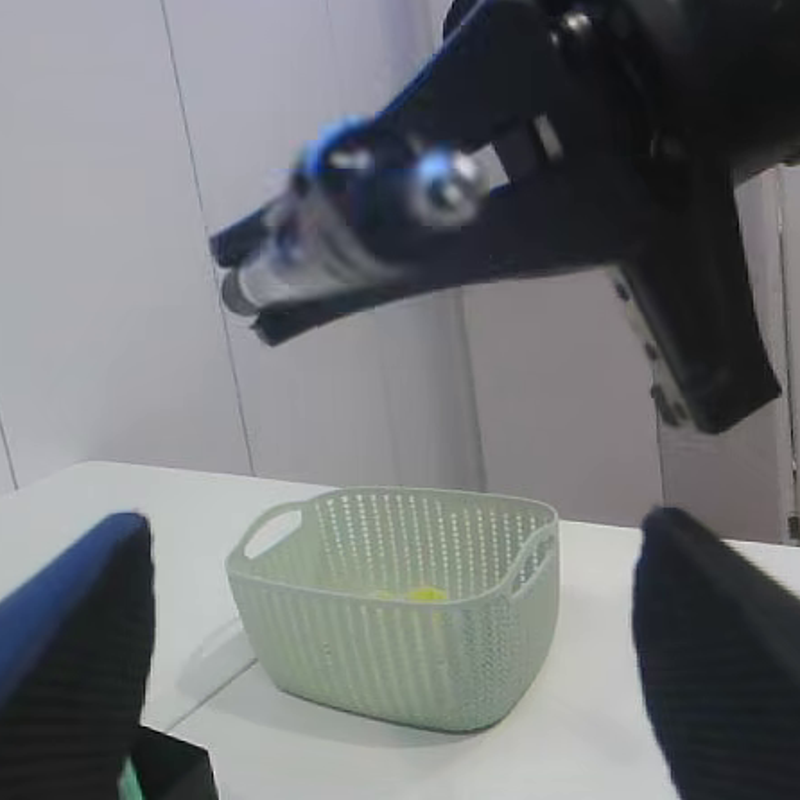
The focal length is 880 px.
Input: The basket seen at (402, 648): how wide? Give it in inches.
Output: The width of the basket seen at (402, 648) is 8.3 inches.
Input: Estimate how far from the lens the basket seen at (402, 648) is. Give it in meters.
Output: The basket seen at (402, 648) is at a depth of 0.512 meters.
